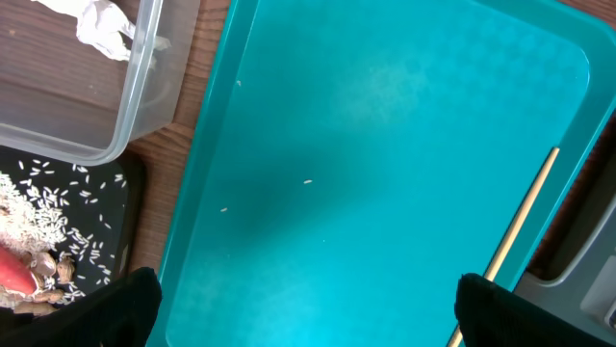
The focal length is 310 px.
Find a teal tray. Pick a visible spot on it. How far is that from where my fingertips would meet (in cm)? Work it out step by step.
Where the fingertips would meet: pixel (305, 285), depth ~ 9.5 cm
Teal tray: pixel (392, 107), depth ~ 25.2 cm
Forward = object depth - fingertip depth = 25.2 - 9.5 = 15.7 cm
Right of the fingertips ~ 6.8 cm
Down from the fingertips ~ -8.8 cm
Distance = sqrt(forward**2 + right**2 + down**2) = sqrt(15.7**2 + 6.8**2 + (-8.8)**2) = 19.2 cm
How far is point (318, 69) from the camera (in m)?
0.243
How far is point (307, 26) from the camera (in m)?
0.236
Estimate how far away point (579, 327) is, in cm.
23.9
